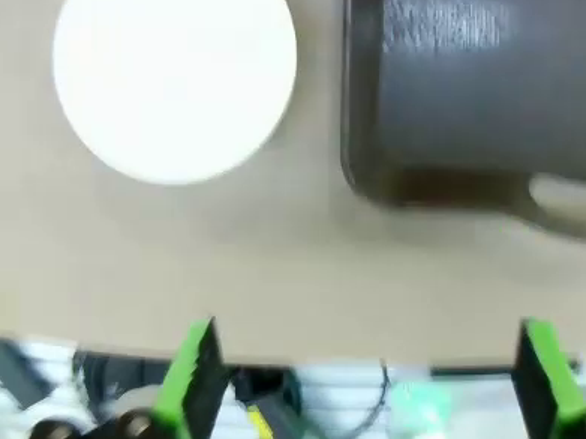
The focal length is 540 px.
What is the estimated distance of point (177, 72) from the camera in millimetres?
230

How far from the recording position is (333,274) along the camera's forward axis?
307 mm

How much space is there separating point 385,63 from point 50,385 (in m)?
0.506

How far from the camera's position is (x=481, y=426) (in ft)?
1.551

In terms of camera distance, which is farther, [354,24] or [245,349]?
[245,349]

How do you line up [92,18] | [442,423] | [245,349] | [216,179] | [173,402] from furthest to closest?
[442,423] → [245,349] → [216,179] → [92,18] → [173,402]

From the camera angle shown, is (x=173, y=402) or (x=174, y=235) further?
(x=174, y=235)

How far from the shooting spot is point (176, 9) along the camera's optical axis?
0.717 feet

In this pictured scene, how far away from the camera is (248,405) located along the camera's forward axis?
476mm

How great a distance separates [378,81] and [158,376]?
376mm

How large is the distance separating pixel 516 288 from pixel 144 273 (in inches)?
8.72

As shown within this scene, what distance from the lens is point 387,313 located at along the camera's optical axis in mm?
313

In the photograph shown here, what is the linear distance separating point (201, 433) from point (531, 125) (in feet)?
0.757

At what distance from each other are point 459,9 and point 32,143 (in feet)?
0.823

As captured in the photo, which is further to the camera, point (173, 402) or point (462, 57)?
point (462, 57)

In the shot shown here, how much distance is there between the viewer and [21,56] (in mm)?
279

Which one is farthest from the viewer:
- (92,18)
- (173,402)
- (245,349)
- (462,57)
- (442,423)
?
(442,423)

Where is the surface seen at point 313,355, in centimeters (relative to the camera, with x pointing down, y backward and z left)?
(8.4, -32.8, -1.2)

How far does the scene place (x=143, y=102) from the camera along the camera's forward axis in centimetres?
23.5

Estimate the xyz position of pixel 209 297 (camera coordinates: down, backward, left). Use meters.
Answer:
(0.047, -0.321, 0.050)

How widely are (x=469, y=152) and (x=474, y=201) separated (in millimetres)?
29

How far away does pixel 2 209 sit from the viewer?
31.6 cm

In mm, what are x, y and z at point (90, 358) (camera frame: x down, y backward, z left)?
(140, -510, 205)
